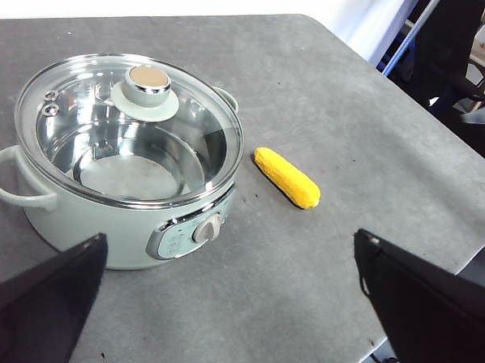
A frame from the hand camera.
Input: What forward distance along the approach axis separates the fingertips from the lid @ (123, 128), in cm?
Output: 36.4cm
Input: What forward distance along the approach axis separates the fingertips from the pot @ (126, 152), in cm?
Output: 37.9cm
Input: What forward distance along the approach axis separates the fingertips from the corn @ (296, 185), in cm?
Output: 41.0cm
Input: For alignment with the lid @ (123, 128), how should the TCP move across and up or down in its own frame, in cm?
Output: 14.4cm left, 4.9cm down
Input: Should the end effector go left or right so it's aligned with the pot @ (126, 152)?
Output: Left
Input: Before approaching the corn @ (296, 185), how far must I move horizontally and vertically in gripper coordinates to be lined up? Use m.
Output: 0.100m right, 0.151m down
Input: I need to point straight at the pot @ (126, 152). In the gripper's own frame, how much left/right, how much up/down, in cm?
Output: 14.7cm left, 8.8cm down
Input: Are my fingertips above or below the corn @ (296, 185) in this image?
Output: Below
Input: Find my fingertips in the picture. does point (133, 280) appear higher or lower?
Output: Lower
